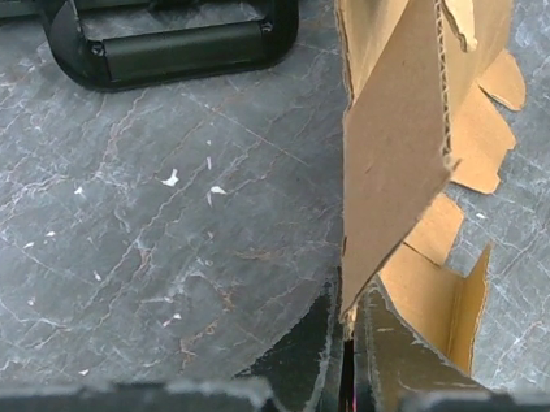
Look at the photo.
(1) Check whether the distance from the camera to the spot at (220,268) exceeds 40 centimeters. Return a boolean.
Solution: False
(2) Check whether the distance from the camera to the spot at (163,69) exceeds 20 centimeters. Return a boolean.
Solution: True
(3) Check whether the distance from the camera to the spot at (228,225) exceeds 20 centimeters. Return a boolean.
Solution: True
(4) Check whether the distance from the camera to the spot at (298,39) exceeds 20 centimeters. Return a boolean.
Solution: True
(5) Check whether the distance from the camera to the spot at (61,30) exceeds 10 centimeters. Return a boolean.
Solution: True
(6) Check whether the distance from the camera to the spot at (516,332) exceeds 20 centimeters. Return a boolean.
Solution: True
